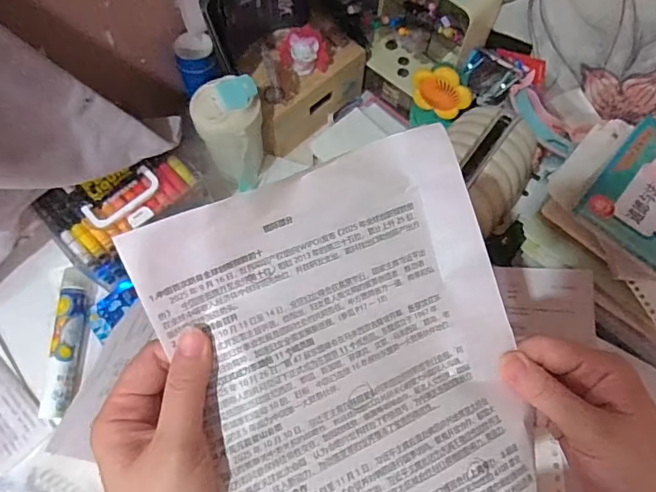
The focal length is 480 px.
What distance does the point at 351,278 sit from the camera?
0.930ft

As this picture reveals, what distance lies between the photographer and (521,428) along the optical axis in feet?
0.929

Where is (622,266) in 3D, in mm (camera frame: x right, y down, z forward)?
(334, 23, 544)

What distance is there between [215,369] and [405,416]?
0.111 m

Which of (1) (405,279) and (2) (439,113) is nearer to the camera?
(1) (405,279)

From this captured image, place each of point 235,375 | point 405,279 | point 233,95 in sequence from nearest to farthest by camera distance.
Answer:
point 235,375, point 405,279, point 233,95

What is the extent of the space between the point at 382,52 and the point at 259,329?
2.027 feet

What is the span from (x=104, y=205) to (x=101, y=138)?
0.358ft

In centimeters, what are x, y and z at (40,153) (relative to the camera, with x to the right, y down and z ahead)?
(-29.1, -9.4, 48.8)

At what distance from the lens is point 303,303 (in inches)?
10.95

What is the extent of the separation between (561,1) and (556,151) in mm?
192

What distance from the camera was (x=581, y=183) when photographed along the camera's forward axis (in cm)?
57.2

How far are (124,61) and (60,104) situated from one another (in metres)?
0.164

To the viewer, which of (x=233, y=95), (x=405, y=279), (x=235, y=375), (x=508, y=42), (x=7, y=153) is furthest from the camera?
(x=508, y=42)

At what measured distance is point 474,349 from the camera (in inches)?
11.58

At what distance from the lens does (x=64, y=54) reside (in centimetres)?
55.3

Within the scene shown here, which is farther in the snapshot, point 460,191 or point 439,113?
point 439,113

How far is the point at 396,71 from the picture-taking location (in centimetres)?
75.3

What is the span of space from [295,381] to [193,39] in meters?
0.539

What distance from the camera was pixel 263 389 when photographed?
0.262 metres

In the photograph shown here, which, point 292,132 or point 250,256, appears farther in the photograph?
point 292,132

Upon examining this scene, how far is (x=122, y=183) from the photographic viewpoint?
618 mm

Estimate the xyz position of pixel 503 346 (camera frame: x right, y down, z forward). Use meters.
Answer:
(0.108, 0.062, 0.296)
